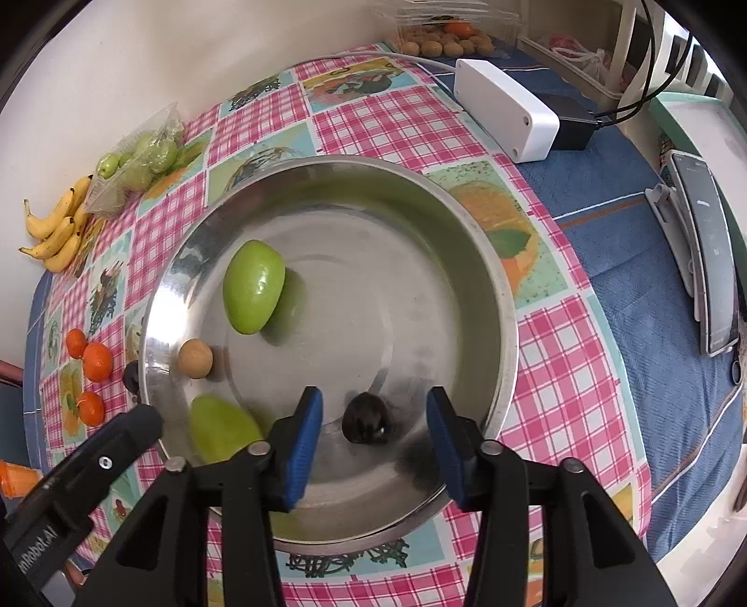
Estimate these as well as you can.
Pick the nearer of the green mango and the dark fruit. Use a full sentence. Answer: Looking at the green mango and the dark fruit, the camera sits closer to the dark fruit.
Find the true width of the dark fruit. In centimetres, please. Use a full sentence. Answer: For the dark fruit, the width is 2.4 centimetres.
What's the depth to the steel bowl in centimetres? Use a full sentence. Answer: Looking through the camera, the steel bowl is about 12.8 centimetres away.
